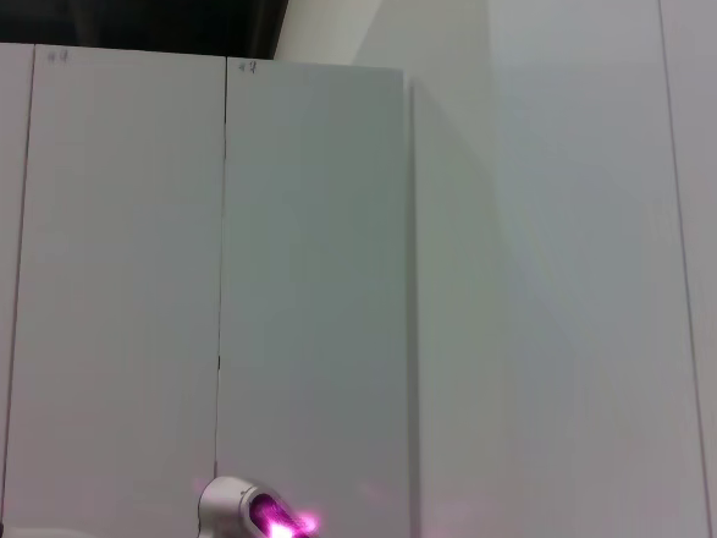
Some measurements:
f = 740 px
In terms of distance to the camera, between the surface at column 491, row 91 and the surface at column 320, row 22 the larger belongs to the surface at column 320, row 22.
The surface at column 320, row 406 lies at roughly 136 cm from the camera.
The surface at column 236, row 444 has a depth from the camera of 133 cm.
Looking through the camera, the surface at column 709, row 280 is about 59 cm away.
The surface at column 476, row 179 has a depth from the camera of 109 cm.
The surface at column 164, row 221 appears at a camera distance of 136 cm.
